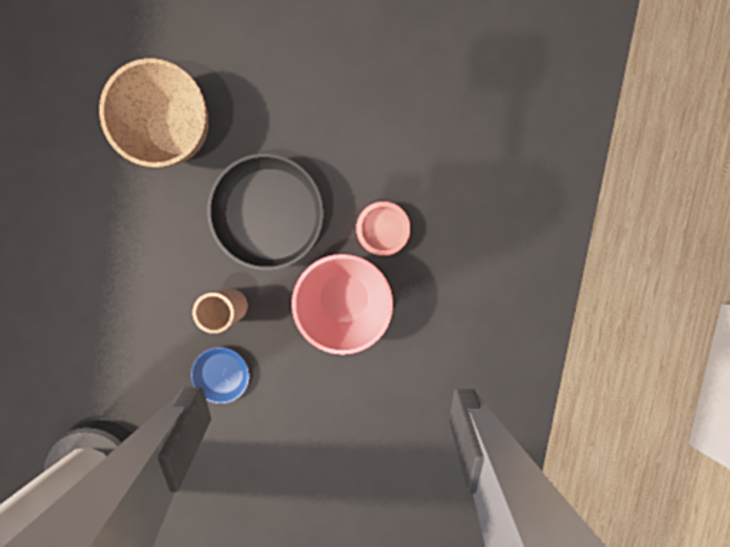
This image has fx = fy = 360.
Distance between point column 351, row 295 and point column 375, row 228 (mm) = 72
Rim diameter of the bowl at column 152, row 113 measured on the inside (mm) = 84
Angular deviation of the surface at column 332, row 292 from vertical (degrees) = 90
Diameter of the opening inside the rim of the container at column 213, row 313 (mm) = 32
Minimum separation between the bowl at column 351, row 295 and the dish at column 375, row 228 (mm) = 17
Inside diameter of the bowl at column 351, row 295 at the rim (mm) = 84
